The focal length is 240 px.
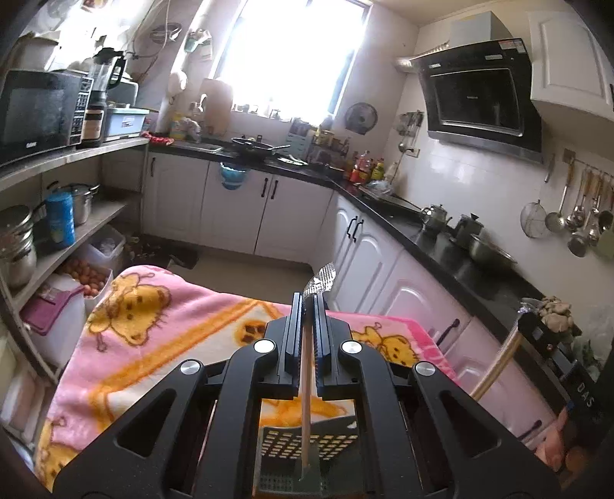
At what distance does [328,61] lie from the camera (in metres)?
1.66

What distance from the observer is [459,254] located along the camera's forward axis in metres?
0.83

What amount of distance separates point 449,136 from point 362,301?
1151 millimetres

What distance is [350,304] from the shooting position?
1131 millimetres

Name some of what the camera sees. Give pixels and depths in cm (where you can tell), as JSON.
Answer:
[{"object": "pink cartoon blanket", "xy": [153, 314], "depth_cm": 37.6}, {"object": "dark perforated utensil basket", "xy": [329, 449]}]

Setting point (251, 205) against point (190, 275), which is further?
point (251, 205)

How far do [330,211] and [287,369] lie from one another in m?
1.51

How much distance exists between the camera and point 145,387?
24.3cm

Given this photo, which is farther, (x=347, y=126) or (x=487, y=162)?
(x=347, y=126)

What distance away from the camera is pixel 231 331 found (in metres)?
0.42

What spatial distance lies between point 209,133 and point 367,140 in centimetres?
135.3

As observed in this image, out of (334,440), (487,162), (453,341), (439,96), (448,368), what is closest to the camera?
(334,440)

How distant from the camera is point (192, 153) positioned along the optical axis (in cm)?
124.6

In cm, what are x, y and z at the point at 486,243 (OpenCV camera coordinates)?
(73.3, -0.3, 76.4)

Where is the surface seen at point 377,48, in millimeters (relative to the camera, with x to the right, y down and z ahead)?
(662, -1829, 1566)

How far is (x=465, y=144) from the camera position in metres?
1.09

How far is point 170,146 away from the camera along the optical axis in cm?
119.1

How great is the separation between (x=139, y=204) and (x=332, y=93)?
1803mm
